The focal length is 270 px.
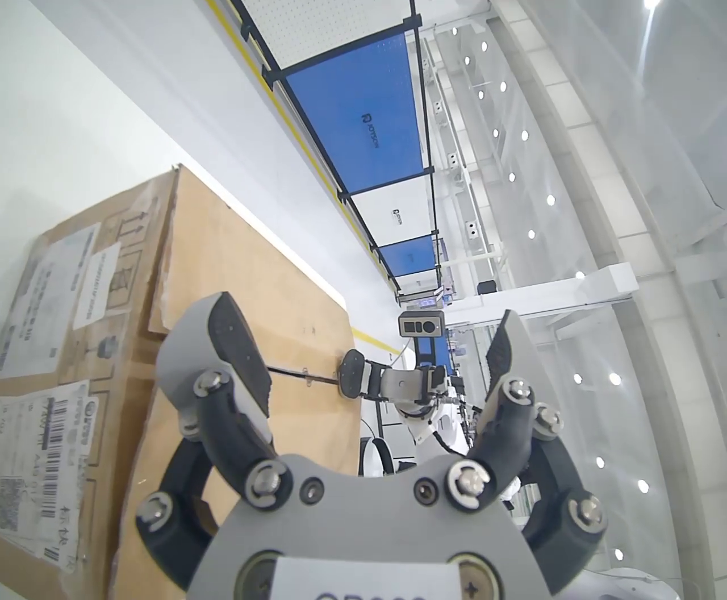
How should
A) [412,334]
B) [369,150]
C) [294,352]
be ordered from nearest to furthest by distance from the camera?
[294,352] < [412,334] < [369,150]

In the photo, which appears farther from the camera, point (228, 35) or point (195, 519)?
point (228, 35)

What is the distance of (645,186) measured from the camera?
3.537 m

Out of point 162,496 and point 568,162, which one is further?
point 568,162

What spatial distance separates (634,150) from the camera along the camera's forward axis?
3549 millimetres

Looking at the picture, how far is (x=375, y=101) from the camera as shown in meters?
2.233

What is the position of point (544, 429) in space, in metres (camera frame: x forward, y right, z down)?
(0.077, 0.051, 0.038)

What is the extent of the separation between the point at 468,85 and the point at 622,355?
21.406 feet

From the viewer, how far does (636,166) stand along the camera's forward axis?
3573 millimetres

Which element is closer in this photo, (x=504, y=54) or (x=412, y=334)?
(x=412, y=334)

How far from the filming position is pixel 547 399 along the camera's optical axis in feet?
0.272

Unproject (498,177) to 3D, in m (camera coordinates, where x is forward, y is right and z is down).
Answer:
(6.073, 2.890, -2.785)

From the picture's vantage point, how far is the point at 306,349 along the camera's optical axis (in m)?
0.283

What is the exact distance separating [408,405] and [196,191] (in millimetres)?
336

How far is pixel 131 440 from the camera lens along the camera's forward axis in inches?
4.54

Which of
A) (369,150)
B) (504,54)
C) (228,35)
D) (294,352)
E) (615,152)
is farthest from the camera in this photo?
(504,54)

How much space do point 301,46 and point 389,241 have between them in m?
2.710

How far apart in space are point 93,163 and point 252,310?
0.240 metres

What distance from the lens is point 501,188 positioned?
19.777 feet

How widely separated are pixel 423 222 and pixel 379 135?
1564 millimetres

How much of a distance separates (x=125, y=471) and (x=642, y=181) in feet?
18.243

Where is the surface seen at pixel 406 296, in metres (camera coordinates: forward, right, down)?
(5.899, 0.777, -0.083)

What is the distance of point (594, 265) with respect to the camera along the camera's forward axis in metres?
4.242
